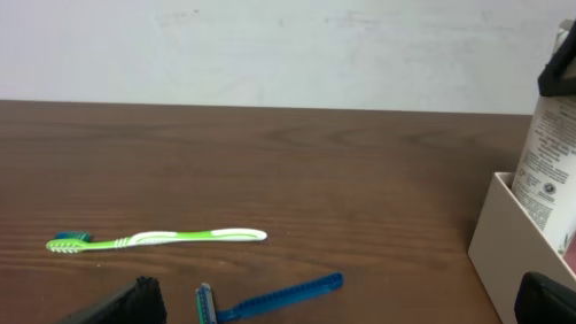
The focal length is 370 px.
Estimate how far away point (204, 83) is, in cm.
59.1
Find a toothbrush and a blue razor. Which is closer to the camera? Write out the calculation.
Toothbrush: pixel (69, 241), depth: about 33.0 cm
Blue razor: pixel (278, 299), depth: about 28.9 cm
Comparison: 28.9 < 33.0
Answer: blue razor
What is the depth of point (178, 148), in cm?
48.5
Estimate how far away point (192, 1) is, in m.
0.528
